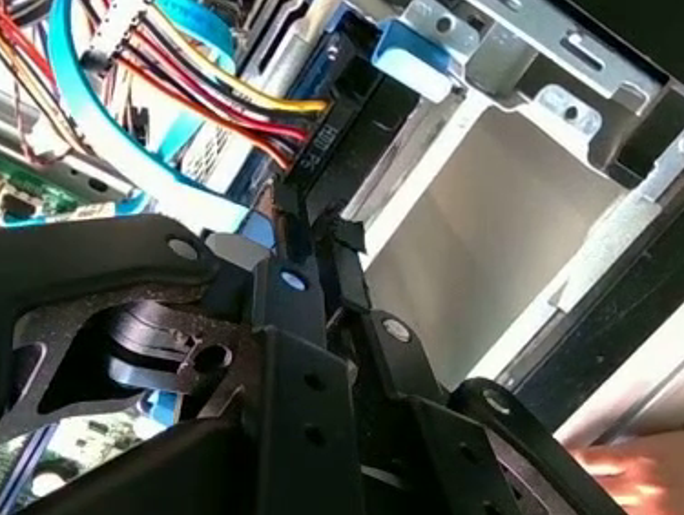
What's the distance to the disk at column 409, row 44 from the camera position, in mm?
152
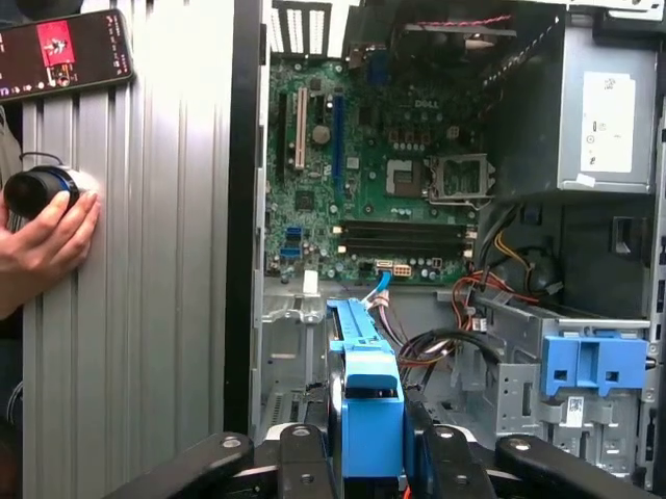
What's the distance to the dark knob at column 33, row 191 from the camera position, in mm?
415
